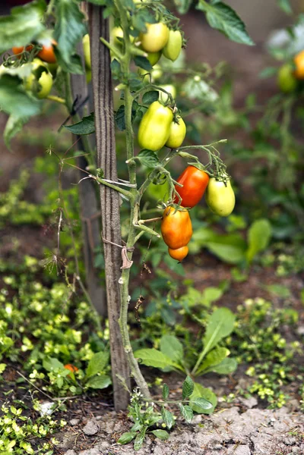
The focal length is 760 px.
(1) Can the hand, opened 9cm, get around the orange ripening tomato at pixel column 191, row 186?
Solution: yes
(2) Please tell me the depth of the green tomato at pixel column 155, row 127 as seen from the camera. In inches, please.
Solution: Maybe 44.5in.
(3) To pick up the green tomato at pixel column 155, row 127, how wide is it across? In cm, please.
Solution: roughly 4.5cm
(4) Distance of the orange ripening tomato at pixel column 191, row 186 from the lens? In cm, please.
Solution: I'd estimate 118.9cm.
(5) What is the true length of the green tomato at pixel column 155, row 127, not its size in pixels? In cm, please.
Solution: Around 7.0cm long.
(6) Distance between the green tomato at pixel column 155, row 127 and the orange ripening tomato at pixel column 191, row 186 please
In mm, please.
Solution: My estimate is 118mm.
